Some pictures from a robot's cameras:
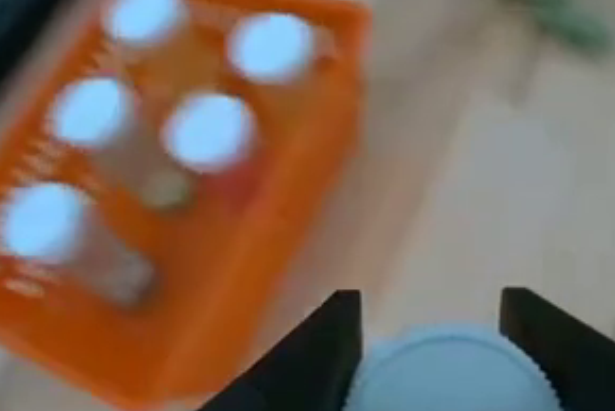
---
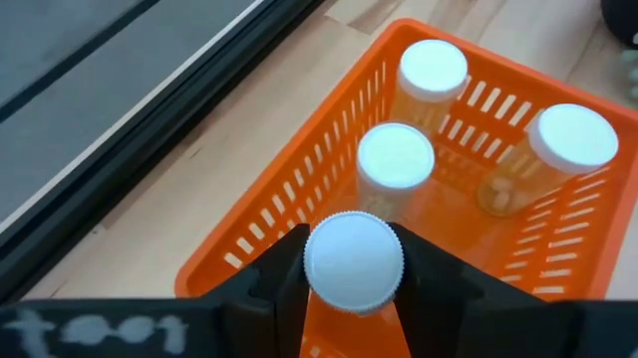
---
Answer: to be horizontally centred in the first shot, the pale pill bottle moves right.
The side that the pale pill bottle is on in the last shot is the right.
